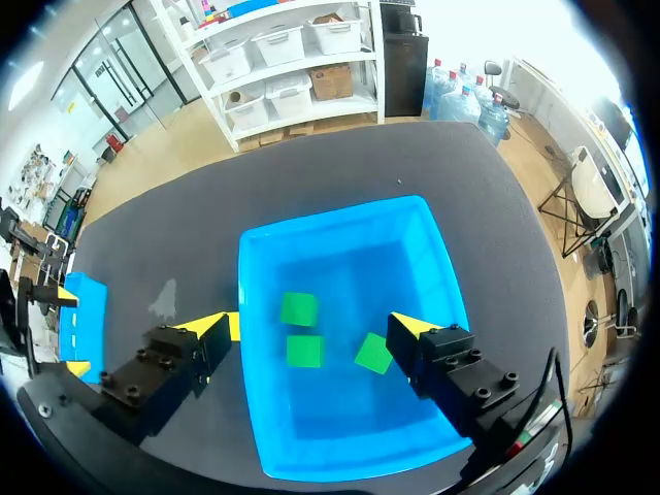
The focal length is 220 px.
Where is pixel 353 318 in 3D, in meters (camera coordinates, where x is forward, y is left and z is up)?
(0.204, -0.035, -0.076)

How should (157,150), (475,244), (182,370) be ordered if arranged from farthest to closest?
(157,150), (475,244), (182,370)

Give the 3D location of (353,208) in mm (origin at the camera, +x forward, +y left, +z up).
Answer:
(183, -31, 27)

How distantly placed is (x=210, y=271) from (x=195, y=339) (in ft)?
0.715

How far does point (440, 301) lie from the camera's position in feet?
0.513

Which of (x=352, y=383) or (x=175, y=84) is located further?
(x=175, y=84)

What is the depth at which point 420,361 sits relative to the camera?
7.1 cm

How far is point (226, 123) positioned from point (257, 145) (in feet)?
0.971

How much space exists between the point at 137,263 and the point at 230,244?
22.3cm

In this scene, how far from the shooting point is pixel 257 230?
0.616 feet

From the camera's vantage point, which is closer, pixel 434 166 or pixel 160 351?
pixel 160 351

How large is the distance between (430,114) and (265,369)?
173.4 centimetres

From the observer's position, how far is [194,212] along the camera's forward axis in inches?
12.51

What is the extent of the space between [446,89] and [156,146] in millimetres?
3097

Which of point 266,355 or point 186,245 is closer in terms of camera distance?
point 266,355

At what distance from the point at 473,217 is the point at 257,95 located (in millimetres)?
1424

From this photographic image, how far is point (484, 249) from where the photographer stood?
0.677 ft

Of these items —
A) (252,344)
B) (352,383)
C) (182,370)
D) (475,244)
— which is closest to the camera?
(182,370)

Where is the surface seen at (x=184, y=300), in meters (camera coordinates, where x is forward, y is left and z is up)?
(0.253, 0.184, -0.083)

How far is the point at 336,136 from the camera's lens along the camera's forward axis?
328mm

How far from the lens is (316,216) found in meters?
0.185

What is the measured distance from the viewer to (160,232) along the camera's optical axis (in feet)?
1.047

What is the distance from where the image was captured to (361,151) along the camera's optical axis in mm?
305
